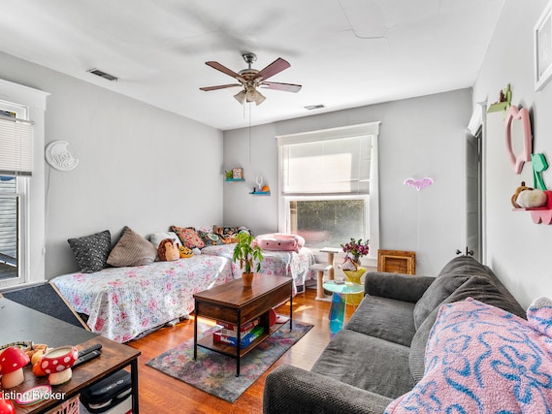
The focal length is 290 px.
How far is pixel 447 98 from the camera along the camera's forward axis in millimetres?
3755

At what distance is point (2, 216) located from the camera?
8.71 feet

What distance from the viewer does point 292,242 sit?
428cm

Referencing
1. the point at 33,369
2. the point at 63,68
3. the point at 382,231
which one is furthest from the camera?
the point at 382,231

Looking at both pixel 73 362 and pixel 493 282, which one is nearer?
pixel 73 362

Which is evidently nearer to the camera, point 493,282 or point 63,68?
point 493,282

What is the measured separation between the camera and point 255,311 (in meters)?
2.41

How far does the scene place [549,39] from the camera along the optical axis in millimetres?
1119

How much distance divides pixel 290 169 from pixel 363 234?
5.15 feet

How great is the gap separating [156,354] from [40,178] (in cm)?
208

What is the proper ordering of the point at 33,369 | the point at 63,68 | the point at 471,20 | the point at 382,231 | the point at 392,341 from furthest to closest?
the point at 382,231, the point at 63,68, the point at 471,20, the point at 392,341, the point at 33,369

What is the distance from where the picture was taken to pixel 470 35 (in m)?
2.46

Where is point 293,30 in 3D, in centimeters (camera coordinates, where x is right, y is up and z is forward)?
(14, 143, 236)

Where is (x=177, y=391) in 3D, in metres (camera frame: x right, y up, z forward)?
(-0.70, -1.29, 2.02)

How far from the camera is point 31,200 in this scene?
9.16ft

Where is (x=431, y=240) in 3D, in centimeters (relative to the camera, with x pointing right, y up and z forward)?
(201, -44, 386)

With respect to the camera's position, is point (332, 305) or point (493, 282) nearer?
point (493, 282)

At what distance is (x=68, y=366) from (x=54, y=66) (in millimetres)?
3167

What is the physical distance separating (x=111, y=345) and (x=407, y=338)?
1.69 meters

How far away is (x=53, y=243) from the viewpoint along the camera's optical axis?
9.74 feet

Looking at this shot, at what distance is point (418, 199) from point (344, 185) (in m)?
1.02

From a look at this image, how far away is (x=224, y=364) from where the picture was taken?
93.3 inches

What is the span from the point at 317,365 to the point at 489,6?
2.65 metres
